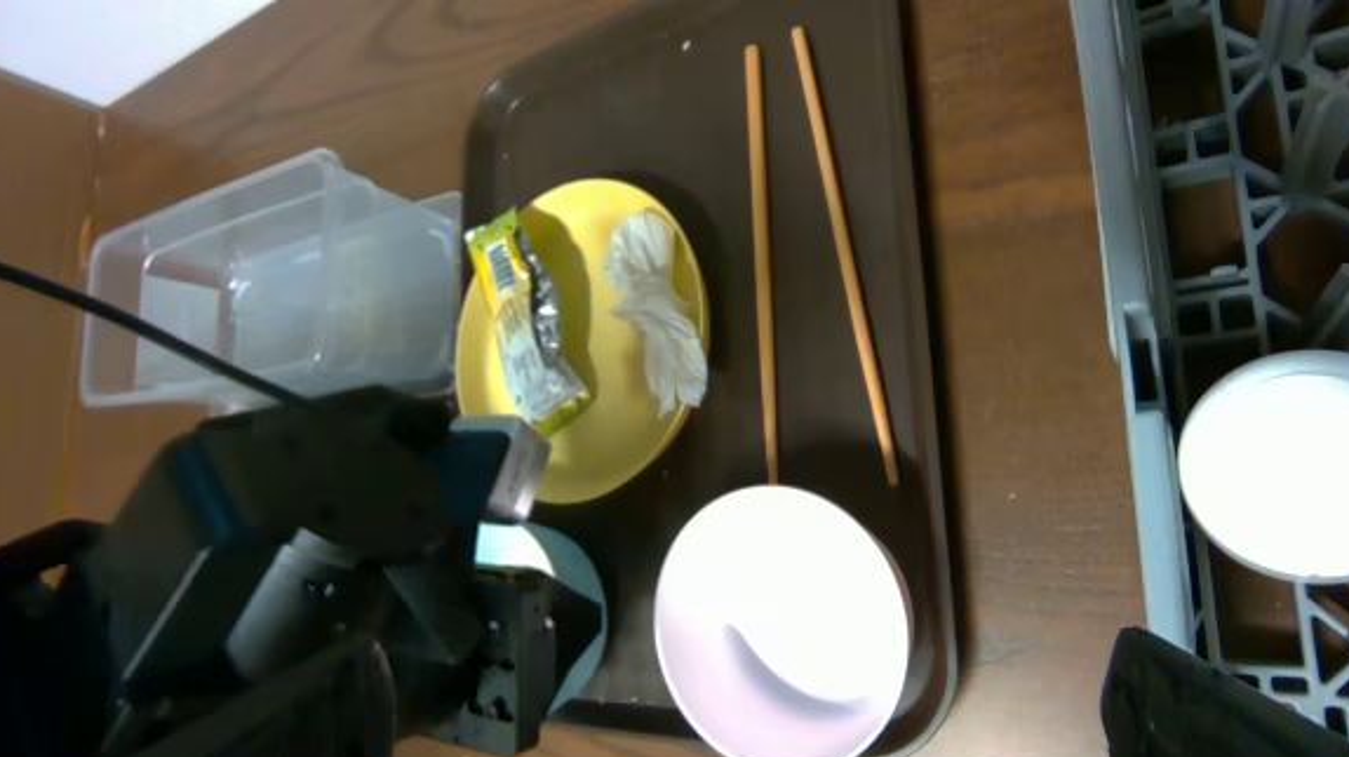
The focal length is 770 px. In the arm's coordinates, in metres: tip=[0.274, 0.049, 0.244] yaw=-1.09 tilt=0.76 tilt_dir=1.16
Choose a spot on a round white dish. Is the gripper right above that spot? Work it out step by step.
Round white dish: at (1321, 461)
Spot straight below the gripper: (1053, 579)
Error right in the picture ≈ 0.079 m
Error up in the picture ≈ 0.038 m
Picture right, in the arm's axes = (cos(yaw), sin(yaw)) = (cos(-1.09), sin(-1.09)) = (0.462, -0.887)
Picture up, in the arm's axes = (-sin(yaw), cos(yaw)) = (0.887, 0.462)
Move = error right × picture right + error up × picture up = 0.079 × (0.462, -0.887) + 0.038 × (0.887, 0.462) = (0.070, -0.053) m
Target = tip + move = (0.274, 0.049) + (0.070, -0.053) = (0.344, -0.004) m
Distance to move = √(0.070² + (-0.053)²) = 0.088 m
Lined up (within 0.02 m)? 0.088 ≥ 0.02, so no
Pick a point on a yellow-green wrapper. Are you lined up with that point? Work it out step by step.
Yellow-green wrapper: at (525, 318)
Spot straight below the gripper: (1053, 579)
Error right in the picture ≈ -0.268 m
Error up in the picture ≈ 0.135 m
Picture right, in the arm's axes = (cos(yaw), sin(yaw)) = (cos(-1.09), sin(-1.09)) = (0.462, -0.887)
Picture up, in the arm's axes = (-sin(yaw), cos(yaw)) = (0.887, 0.462)
Move = error right × picture right + error up × picture up = -0.268 × (0.462, -0.887) + 0.135 × (0.887, 0.462) = (-0.004, 0.300) m
Target = tip + move = (0.274, 0.049) + (-0.004, 0.300) = (0.270, 0.349) m
Distance to move = √((-0.004)² + 0.300²) = 0.300 m
Lined up (within 0.02 m)? 0.300 ≥ 0.02, so no
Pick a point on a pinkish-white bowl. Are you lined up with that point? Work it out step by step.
Pinkish-white bowl: at (781, 628)
Spot straight below the gripper: (1053, 579)
Error right in the picture ≈ -0.120 m
Error up in the picture ≈ -0.027 m
Picture right, in the arm's axes = (cos(yaw), sin(yaw)) = (cos(-1.09), sin(-1.09)) = (0.462, -0.887)
Picture up, in the arm's axes = (-sin(yaw), cos(yaw)) = (0.887, 0.462)
Move = error right × picture right + error up × picture up = -0.120 × (0.462, -0.887) + (-0.027) × (0.887, 0.462) = (-0.079, 0.094) m
Target = tip + move = (0.274, 0.049) + (-0.079, 0.094) = (0.195, 0.143) m
Distance to move = √((-0.079)² + 0.094²) = 0.123 m
Lined up (within 0.02 m)? 0.123 ≥ 0.02, so no
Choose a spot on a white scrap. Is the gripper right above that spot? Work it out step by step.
White scrap: at (652, 302)
Spot straight below the gripper: (1053, 579)
Error right in the picture ≈ -0.179 m
Error up in the picture ≈ 0.133 m
Picture right, in the arm's axes = (cos(yaw), sin(yaw)) = (cos(-1.09), sin(-1.09)) = (0.462, -0.887)
Picture up, in the arm's axes = (-sin(yaw), cos(yaw)) = (0.887, 0.462)
Move = error right × picture right + error up × picture up = -0.179 × (0.462, -0.887) + 0.133 × (0.887, 0.462) = (0.035, 0.220) m
Target = tip + move = (0.274, 0.049) + (0.035, 0.220) = (0.309, 0.269) m
Distance to move = √(0.035² + 0.220²) = 0.223 m
Lined up (within 0.02 m)? 0.223 ≥ 0.02, so no
